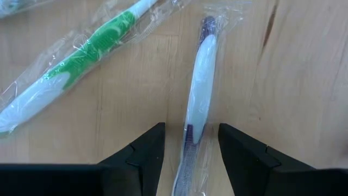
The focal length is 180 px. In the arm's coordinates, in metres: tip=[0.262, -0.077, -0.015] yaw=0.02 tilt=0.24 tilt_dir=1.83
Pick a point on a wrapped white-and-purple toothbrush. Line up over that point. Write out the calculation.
Wrapped white-and-purple toothbrush: at (198, 103)
Where the gripper would land: (191, 130)
Error right in the image ≈ 0.002 m
Error up in the image ≈ 0.018 m
Image right, in the arm's axes = (cos(yaw), sin(yaw)) = (cos(0.02), sin(0.02)) = (1.000, 0.020)
Image up, in the arm's axes = (-sin(yaw), cos(yaw)) = (-0.020, 1.000)
Move = error right × image right + error up × image up = 0.002 × (1.000, 0.020) + 0.018 × (-0.020, 1.000) = (0.002, 0.018) m
New position = tip + move = (0.262, -0.077) + (0.002, 0.018) = (0.264, -0.059) m
Distance to move = √(0.002² + 0.018²) = 0.018 m
Lined up to begin with (within 0.02 m)? 0.018 < 0.02, so yes
